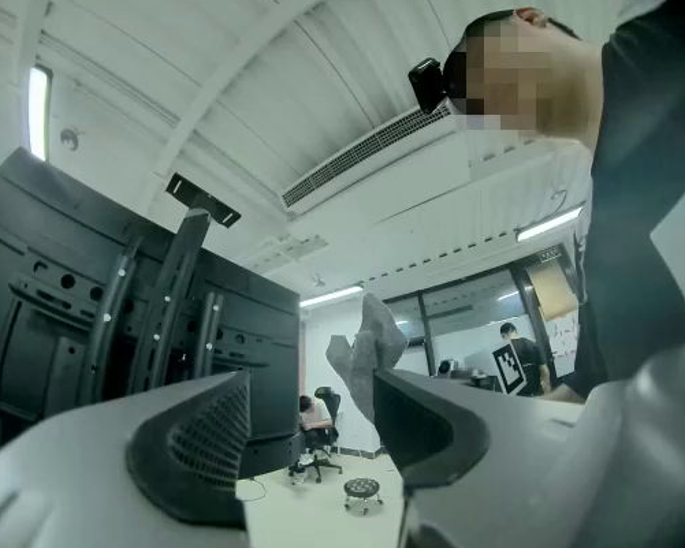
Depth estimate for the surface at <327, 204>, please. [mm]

Roughly 1688 millimetres from the viewpoint.

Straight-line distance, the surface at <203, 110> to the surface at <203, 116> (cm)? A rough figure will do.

~20 centimetres

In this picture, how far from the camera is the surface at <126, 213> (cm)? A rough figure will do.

About 39 centimetres.

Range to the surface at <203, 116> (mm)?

1103 millimetres, roughly.

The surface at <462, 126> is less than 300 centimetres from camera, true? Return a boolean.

true

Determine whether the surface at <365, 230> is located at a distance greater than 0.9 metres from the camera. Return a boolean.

true

